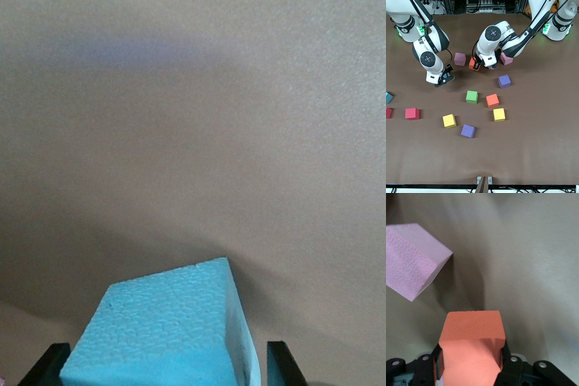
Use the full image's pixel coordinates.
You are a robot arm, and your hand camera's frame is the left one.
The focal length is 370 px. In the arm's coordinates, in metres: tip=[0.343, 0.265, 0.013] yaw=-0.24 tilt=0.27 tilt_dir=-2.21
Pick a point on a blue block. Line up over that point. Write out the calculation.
Blue block: pixel (163, 359)
Where the gripper would land: (169, 351)
Error right in the picture ≈ 0.006 m
Error up in the picture ≈ 0.034 m, ignoring height (the point only appears below the landing spot because of the viewpoint)
Picture right, in the arm's axes = (cos(yaw), sin(yaw)) = (cos(-0.24), sin(-0.24)) = (0.971, -0.238)
Picture up, in the arm's axes = (-sin(yaw), cos(yaw)) = (0.238, 0.971)
Move = error right · picture right + error up · picture up = 0.006 · (0.971, -0.238) + 0.034 · (0.238, 0.971) = (0.014, 0.032) m
Target = tip + move = (0.343, 0.265) + (0.014, 0.032) = (0.357, 0.297) m
Length of the move = √(0.014² + 0.032²) = 0.035 m
Lined up already (within 0.02 m)? 0.035 ≥ 0.02, so no
